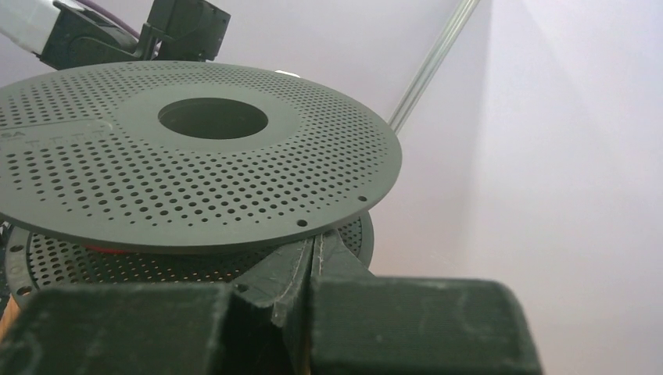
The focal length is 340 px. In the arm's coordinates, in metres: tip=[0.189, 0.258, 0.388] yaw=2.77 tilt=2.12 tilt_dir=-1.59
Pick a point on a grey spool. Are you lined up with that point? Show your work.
Grey spool: pixel (127, 179)
Going straight down, the gripper lands at: (314, 226)
Error right in the image ≈ -0.069 m
Error up in the image ≈ -0.027 m (as if seen from straight overhead; perspective puts the point's pixel above the landing spot)
Image right, in the arm's axes = (cos(yaw), sin(yaw)) = (cos(2.77), sin(2.77)) = (-0.932, 0.363)
Image up, in the arm's axes = (-sin(yaw), cos(yaw)) = (-0.363, -0.932)
Move = error right × image right + error up × image up = -0.069 × (-0.932, 0.363) + (-0.027) × (-0.363, -0.932) = (0.074, 0.000) m
Target = tip + move = (0.189, 0.258) + (0.074, 0.000) = (0.263, 0.258) m
Distance to move = √(0.074² + 0.000²) = 0.074 m
Lined up (within 0.02 m)? 0.074 ≥ 0.02, so no
